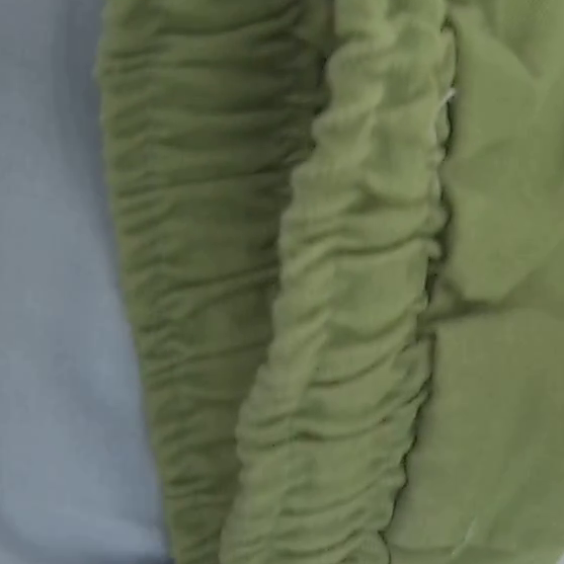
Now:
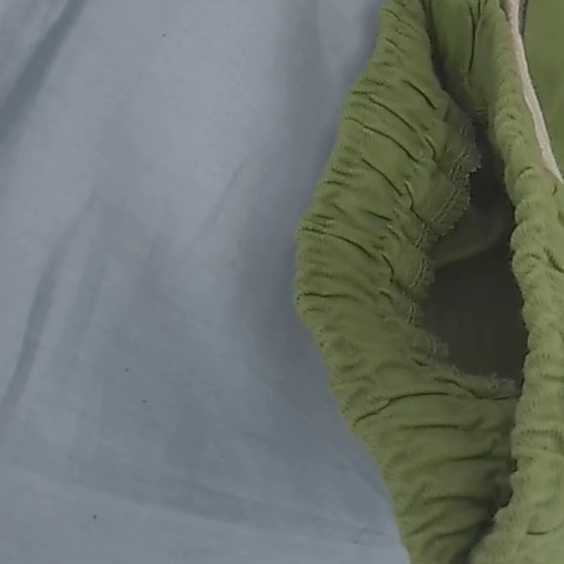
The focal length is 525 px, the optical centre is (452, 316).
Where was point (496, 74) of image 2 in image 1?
moved
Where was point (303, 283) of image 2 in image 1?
moved
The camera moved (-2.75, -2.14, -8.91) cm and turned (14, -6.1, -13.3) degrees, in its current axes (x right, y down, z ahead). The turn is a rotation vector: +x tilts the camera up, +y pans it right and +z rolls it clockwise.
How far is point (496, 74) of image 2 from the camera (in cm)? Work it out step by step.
Same point in image 1: it moved, so can't triangulate
Depth by eye ≈ 11.7 cm
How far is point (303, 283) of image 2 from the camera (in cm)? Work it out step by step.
Same point in image 1: it moved, so can't triangulate
Depth by eye ≈ 10.9 cm
